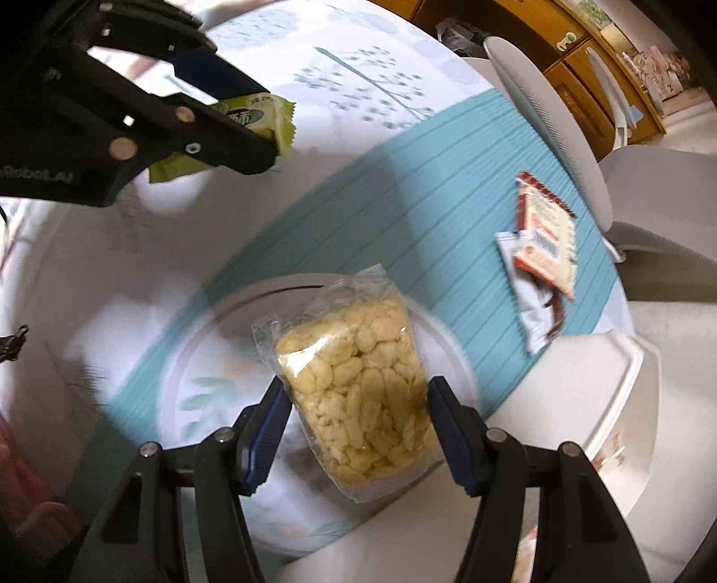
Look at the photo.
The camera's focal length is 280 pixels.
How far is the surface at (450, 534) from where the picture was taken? 0.144 meters.
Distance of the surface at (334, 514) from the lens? 0.151 meters.
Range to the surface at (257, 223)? 0.154 meters.
